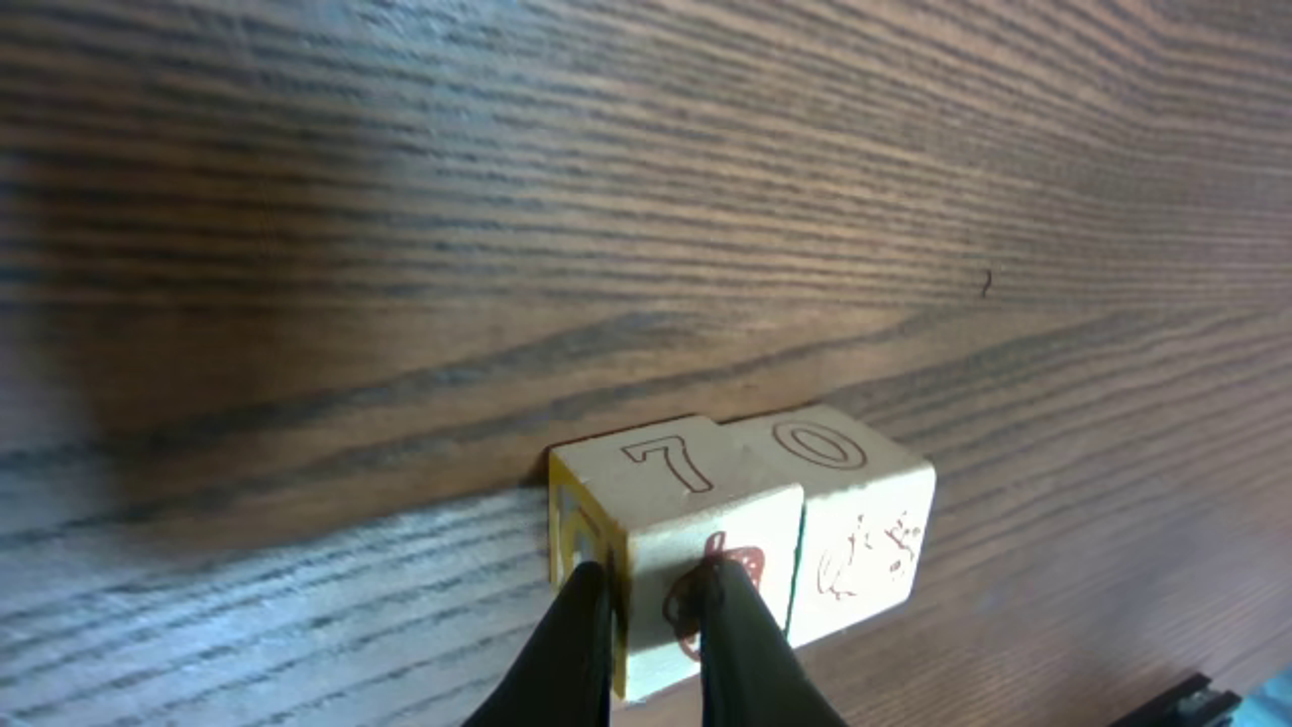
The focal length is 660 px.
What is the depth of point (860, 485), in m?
0.107
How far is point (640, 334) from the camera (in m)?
0.111
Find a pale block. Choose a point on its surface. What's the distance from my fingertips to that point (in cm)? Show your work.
Where the fingertips would meet: pixel (640, 597), depth: about 9.5 cm
Pale block: pixel (863, 477), depth: about 10.9 cm
Forward = object depth - fingertip depth = 10.9 - 9.5 = 1.4 cm
Right of the fingertips: about 3.7 cm
Down from the fingertips: about -1.5 cm
Total distance = sqrt(forward^2 + right^2 + down^2) = sqrt(1.4^2 + 3.7^2 + (-1.5)^2) = 4.2 cm
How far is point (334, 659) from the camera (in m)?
0.103
